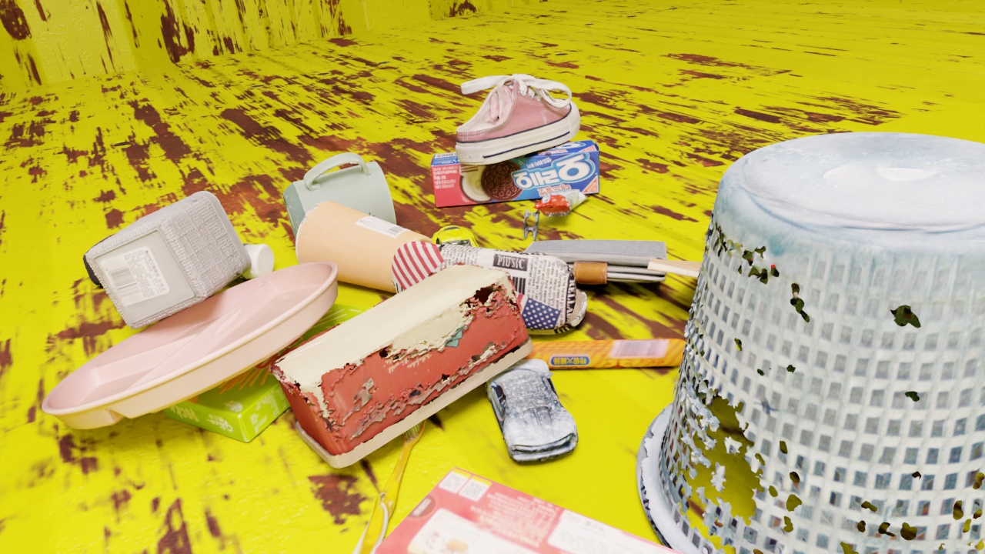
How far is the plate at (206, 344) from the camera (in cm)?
54.6
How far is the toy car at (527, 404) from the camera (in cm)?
48.6
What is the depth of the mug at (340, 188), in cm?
76.8
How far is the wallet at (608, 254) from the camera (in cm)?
65.1
